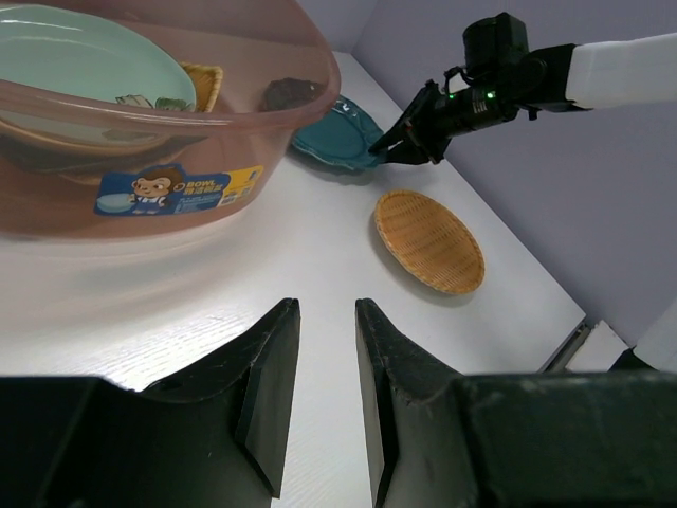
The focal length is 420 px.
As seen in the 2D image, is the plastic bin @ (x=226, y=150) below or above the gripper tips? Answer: Above.
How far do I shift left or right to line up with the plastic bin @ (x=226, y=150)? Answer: Left 8.1 centimetres.
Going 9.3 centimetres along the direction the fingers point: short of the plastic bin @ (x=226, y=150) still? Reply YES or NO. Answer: YES.
